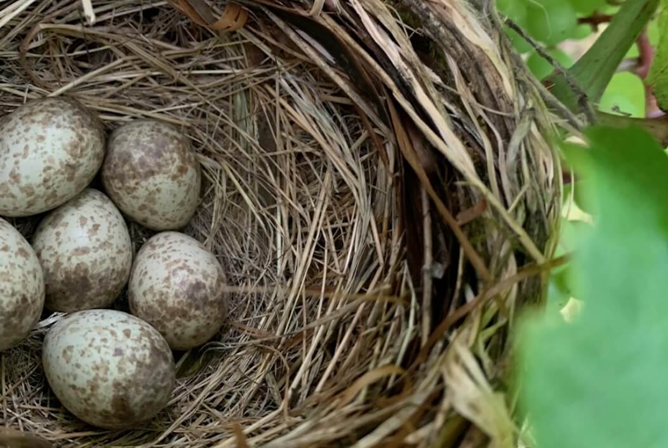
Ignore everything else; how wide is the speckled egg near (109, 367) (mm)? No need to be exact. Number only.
25
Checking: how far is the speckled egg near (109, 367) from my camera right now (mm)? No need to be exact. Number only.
216
